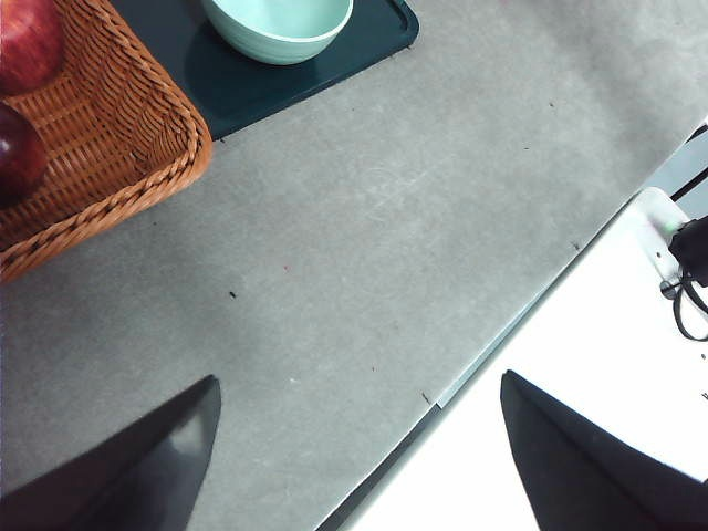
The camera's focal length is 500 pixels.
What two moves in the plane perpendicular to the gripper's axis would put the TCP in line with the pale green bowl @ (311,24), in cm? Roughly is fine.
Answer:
Left: 4 centimetres, up: 11 centimetres
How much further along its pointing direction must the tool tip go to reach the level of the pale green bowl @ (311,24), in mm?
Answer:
369 millimetres
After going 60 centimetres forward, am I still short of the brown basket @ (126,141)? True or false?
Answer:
False
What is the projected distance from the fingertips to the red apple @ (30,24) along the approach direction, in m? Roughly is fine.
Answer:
0.21 metres
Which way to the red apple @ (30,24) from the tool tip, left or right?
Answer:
Left
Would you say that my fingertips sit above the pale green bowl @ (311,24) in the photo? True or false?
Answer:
False
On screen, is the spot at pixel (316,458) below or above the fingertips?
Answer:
Below
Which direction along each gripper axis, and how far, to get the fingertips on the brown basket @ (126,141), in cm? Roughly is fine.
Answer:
Left: 16 centimetres, up: 3 centimetres, forward: 25 centimetres
